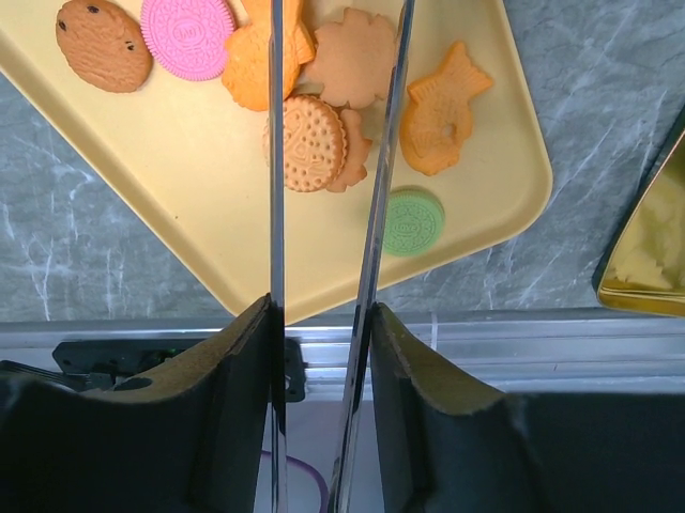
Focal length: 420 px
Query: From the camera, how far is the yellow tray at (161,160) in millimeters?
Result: The camera is 239 mm from the yellow tray at (161,160).
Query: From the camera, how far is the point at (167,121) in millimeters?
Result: The camera is 226 mm from the point at (167,121).
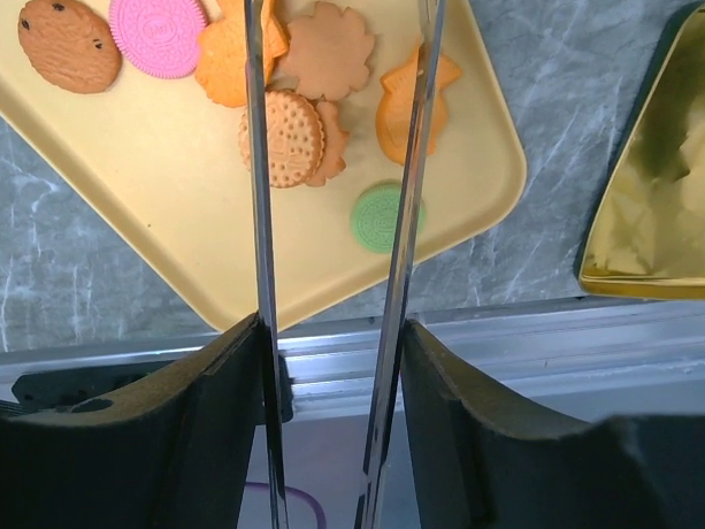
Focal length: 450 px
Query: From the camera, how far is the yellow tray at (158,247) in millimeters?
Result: The camera is 275 mm from the yellow tray at (158,247).
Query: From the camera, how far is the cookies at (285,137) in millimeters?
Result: The camera is 225 mm from the cookies at (285,137).
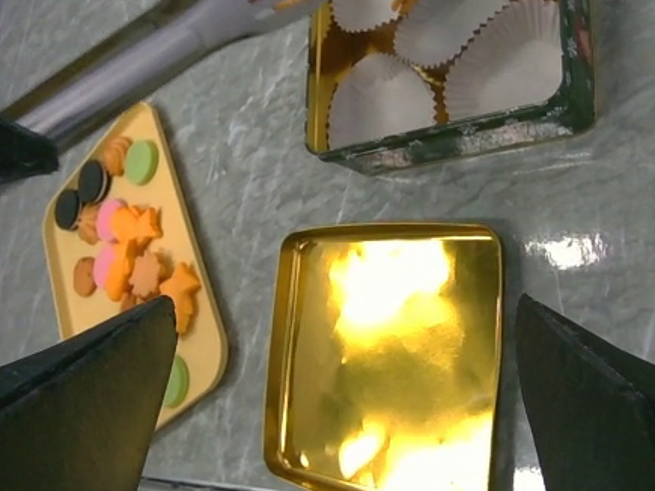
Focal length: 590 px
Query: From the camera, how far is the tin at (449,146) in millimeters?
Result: The camera is 345 mm from the tin at (449,146).
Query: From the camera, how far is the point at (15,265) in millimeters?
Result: The camera is 755 mm from the point at (15,265).
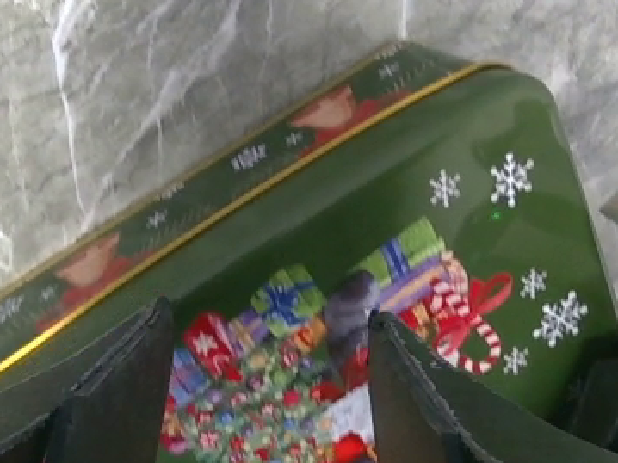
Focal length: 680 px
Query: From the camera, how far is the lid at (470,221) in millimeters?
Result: The camera is 174 mm from the lid at (470,221).
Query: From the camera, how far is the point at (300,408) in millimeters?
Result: The camera is 176 mm from the point at (300,408).
